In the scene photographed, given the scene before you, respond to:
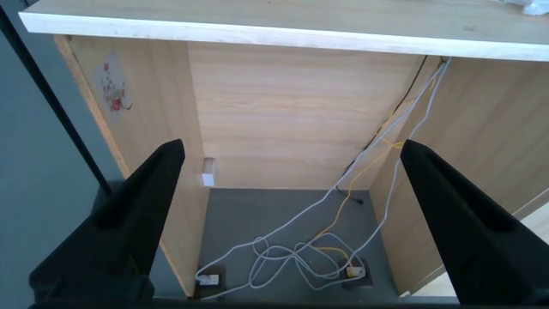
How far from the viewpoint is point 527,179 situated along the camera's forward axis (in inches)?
24.48

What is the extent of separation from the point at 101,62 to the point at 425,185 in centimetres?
31.6

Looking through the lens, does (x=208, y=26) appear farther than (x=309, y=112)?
No

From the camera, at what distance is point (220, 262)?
1.11 m

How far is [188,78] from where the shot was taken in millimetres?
832

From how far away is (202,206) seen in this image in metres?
1.12

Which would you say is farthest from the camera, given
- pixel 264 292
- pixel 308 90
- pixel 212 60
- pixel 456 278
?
pixel 264 292

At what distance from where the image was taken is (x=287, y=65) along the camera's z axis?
2.838ft

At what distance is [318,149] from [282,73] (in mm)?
377

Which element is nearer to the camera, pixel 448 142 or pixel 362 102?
pixel 448 142

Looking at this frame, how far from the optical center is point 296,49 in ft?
2.72

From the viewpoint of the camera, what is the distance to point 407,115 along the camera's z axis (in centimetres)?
102.8

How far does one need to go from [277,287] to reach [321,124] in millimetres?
624

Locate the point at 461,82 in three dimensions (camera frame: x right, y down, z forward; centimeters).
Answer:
(50.9, -21.8, 80.0)

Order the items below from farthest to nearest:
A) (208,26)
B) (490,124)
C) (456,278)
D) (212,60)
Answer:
(212,60) → (490,124) → (208,26) → (456,278)

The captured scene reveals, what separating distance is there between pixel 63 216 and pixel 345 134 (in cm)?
113.8

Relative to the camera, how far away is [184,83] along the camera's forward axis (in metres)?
0.79

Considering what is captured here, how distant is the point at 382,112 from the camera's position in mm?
1017

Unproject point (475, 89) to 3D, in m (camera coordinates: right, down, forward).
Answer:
(0.513, -0.187, 0.752)

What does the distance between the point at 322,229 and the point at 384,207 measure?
0.911 feet

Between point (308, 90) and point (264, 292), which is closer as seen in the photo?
point (308, 90)

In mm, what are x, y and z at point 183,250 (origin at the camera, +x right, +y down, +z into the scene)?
(-274, 258, 837)

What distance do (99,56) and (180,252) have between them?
25.00 inches
